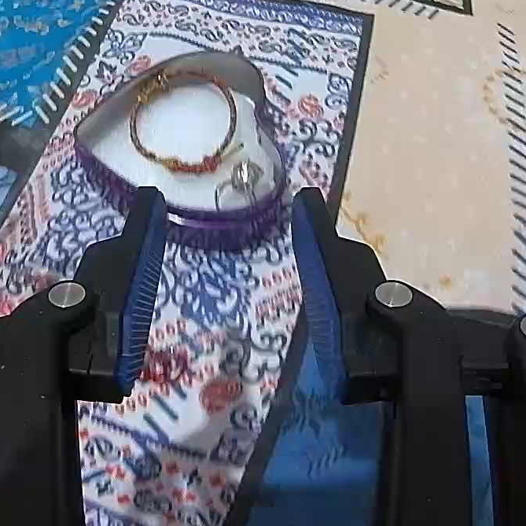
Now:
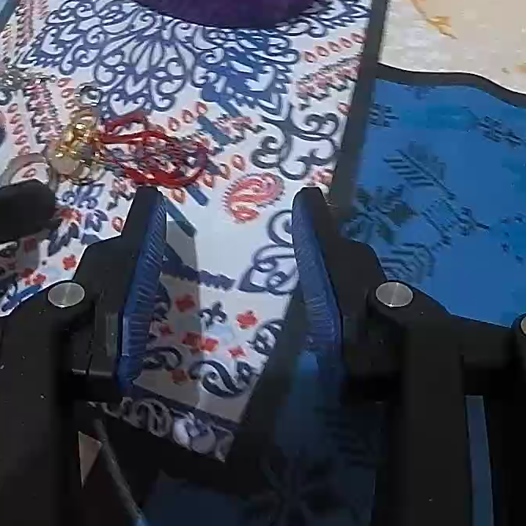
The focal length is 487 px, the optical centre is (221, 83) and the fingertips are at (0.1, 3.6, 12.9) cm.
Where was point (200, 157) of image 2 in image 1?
[181, 363]
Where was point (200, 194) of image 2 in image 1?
[180, 390]
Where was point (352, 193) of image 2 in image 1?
[293, 394]
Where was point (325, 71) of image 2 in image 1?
[278, 296]
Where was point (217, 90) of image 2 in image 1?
[193, 310]
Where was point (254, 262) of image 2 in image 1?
[220, 441]
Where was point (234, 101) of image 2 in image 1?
[207, 320]
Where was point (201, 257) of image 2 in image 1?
[182, 436]
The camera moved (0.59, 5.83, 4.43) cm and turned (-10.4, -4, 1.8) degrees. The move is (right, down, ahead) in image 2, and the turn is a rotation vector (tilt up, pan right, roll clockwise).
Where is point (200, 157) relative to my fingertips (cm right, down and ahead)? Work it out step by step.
In image 1: (181, 363)
Lens distortion: too large to triangulate
Depth ~ 14.9 cm
Right of the camera = (x - centre x) * depth / focal length = (200 - 221) * 14.9 / 487 = -0.6 cm
Down from the camera = (y - centre y) * depth / focal length = (157 - 83) * 14.9 / 487 = 2.3 cm
From the fingertips = (right, down, depth) - fingertips = (-0.6, 2.3, 14.9) - (0.1, 3.6, 12.9) = (-0.7, -1.3, 2.0) cm
Between the fingers? no
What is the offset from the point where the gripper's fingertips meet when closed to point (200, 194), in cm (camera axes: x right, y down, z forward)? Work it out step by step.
In image 1: (180, 390)
Lens distortion: too large to triangulate
Depth ~ 14.1 cm
Right of the camera = (x - centre x) * depth / focal length = (200 - 221) * 14.1 / 487 = -0.6 cm
Down from the camera = (y - centre y) * depth / focal length = (194 - 83) * 14.1 / 487 = 3.2 cm
From the fingertips = (right, down, depth) - fingertips = (-0.6, 3.2, 14.1) - (0.1, 3.6, 12.9) = (-0.7, -0.4, 1.2) cm
Between the fingers? maybe
